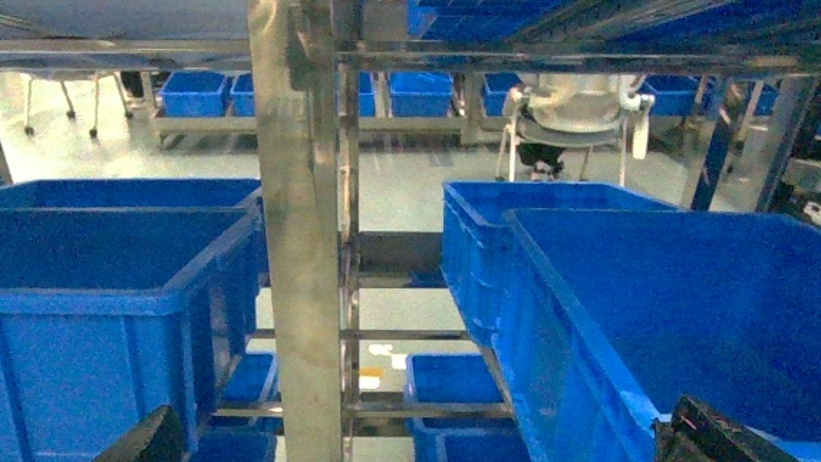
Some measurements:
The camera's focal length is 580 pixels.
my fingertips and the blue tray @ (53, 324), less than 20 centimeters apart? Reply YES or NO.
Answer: NO
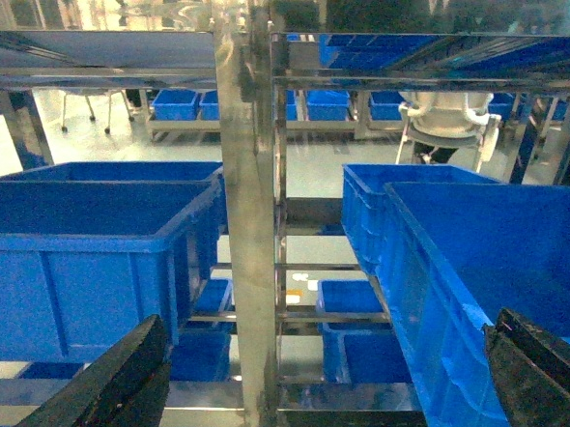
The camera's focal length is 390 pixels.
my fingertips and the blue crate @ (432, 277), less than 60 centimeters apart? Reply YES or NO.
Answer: YES
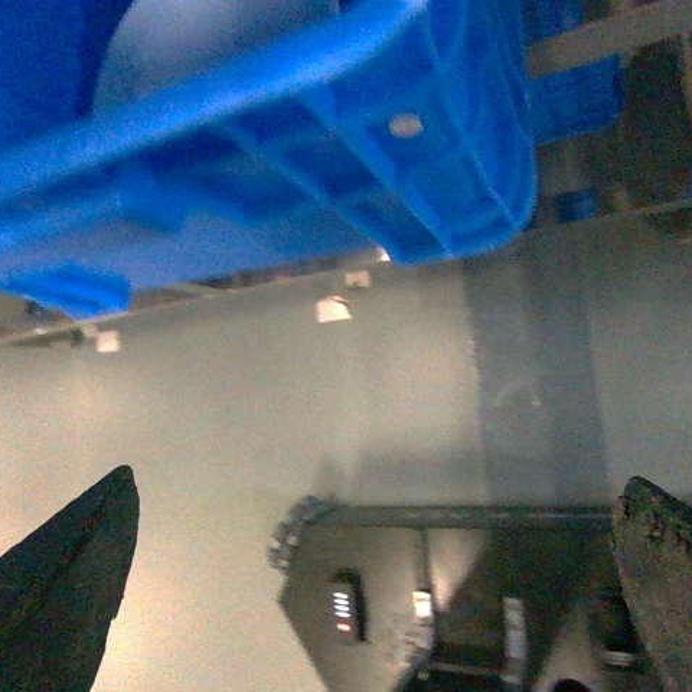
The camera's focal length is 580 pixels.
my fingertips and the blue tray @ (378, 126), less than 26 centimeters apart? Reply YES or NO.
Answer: YES
